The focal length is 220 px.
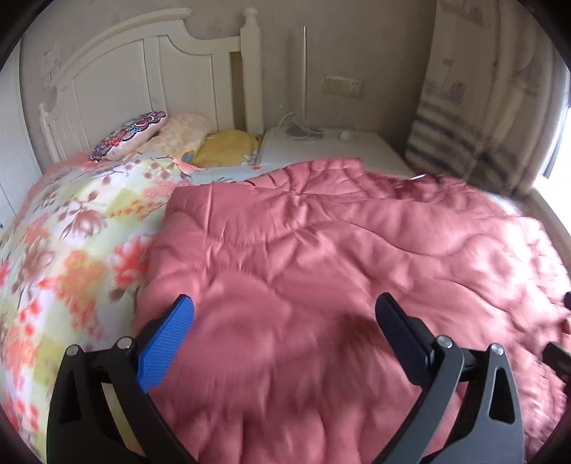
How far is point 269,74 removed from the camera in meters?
0.729

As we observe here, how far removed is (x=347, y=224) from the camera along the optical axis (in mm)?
158

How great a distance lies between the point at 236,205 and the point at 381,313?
0.125m

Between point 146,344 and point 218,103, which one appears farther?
point 218,103

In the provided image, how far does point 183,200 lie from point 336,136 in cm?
78.8

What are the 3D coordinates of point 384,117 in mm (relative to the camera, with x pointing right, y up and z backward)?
(462, 540, -837)

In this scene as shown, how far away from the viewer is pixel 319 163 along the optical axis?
26.7 centimetres

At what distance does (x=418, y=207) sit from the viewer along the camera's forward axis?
166 mm

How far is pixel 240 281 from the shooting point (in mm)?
133

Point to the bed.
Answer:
(71, 257)

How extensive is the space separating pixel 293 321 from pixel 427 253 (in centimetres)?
11.0

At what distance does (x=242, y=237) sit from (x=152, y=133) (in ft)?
2.445

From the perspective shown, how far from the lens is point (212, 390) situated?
0.087 m

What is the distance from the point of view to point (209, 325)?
113 millimetres

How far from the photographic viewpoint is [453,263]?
131 mm

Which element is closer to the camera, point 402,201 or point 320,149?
point 402,201

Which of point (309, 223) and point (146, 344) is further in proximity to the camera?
point (309, 223)

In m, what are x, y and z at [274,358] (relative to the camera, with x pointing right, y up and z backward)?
(-0.005, -0.064, -0.102)
